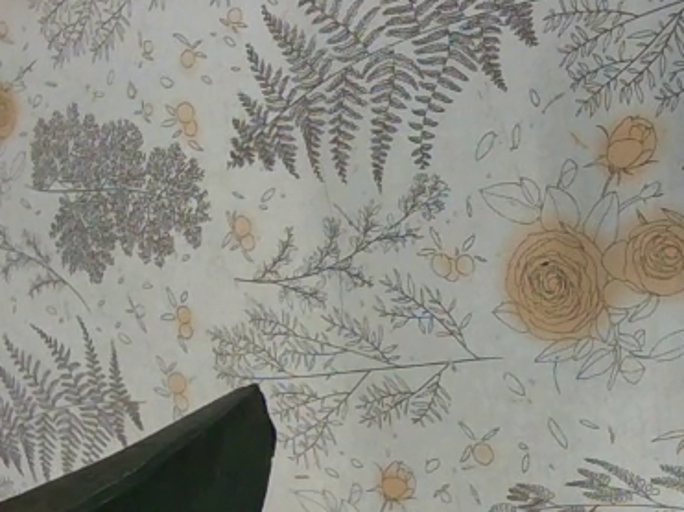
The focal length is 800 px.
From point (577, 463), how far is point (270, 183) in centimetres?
17.8

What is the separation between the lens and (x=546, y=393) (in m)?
0.291

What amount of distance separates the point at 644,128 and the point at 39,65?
322 mm

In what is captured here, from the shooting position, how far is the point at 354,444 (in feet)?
1.153

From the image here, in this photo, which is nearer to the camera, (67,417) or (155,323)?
(155,323)

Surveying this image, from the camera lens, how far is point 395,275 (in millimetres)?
328

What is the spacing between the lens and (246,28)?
1.184 ft

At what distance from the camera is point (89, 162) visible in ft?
1.428

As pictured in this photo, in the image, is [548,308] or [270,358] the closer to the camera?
[548,308]

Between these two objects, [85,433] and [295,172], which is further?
[85,433]

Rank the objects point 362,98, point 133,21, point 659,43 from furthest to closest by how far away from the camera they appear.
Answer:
point 133,21 > point 362,98 > point 659,43

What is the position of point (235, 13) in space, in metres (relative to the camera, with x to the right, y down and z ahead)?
(-0.044, -0.104, 0.364)

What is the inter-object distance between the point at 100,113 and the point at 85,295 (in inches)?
3.82

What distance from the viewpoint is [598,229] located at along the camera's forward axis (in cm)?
27.2

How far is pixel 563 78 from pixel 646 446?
0.134 meters

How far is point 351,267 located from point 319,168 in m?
0.044

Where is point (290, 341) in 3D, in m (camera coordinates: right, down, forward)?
(-0.022, 0.039, 0.367)

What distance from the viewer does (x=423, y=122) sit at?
31.1 cm

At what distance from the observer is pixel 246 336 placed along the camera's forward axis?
1.258 ft

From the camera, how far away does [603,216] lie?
0.270 meters

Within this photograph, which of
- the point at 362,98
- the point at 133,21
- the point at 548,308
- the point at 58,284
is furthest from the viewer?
the point at 58,284

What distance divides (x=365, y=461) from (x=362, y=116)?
147 millimetres

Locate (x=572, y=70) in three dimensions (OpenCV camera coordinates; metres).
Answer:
(0.080, -0.065, 0.271)
